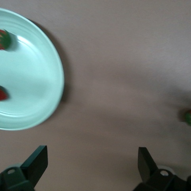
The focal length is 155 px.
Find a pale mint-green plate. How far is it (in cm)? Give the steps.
Pixel: (34, 75)
Endpoints: (19, 14), (19, 130)
Size in the image = 130 - 14 = 116 px
Actual size ≈ 19.1 cm
Depth = focal length × actual size / size in the image = 155 × 19.1 / 116 = 25.5 cm
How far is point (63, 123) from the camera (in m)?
0.306
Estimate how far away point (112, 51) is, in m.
0.268
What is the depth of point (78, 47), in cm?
26.4
